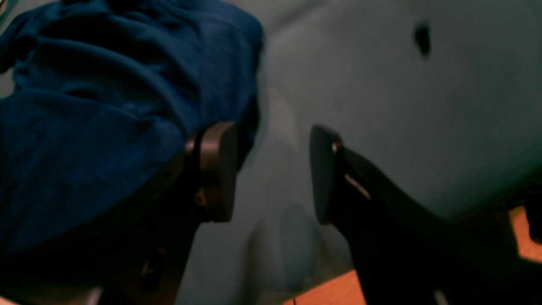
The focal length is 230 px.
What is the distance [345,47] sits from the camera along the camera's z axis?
16.3cm

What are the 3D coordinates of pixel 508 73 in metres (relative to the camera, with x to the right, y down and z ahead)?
(0.138, -0.046, 0.132)

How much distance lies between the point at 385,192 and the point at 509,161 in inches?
4.40

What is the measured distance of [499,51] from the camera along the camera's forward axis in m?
0.136

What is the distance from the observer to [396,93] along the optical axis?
0.484 feet

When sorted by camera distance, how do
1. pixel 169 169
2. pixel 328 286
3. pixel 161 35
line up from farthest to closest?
pixel 161 35
pixel 328 286
pixel 169 169

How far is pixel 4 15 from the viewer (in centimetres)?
30.7

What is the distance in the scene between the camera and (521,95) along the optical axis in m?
0.129

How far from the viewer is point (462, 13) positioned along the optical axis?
0.146 meters

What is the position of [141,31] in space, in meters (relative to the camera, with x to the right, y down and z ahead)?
(-0.108, -0.100, 0.192)

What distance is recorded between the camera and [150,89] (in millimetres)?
191

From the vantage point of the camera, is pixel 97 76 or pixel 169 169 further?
pixel 97 76

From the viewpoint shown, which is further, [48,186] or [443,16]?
[48,186]

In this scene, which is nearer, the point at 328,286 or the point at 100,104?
the point at 328,286

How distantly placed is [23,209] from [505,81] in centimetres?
39.0

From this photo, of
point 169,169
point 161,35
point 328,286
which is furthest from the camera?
point 161,35

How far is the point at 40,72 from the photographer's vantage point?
23.8cm

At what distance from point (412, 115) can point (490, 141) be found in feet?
0.139

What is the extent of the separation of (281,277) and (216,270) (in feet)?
0.148

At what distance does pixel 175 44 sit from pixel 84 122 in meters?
0.112

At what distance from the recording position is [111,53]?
0.200 m

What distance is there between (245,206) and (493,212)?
143 mm

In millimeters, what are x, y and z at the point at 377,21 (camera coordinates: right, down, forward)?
(74, -91, 160)
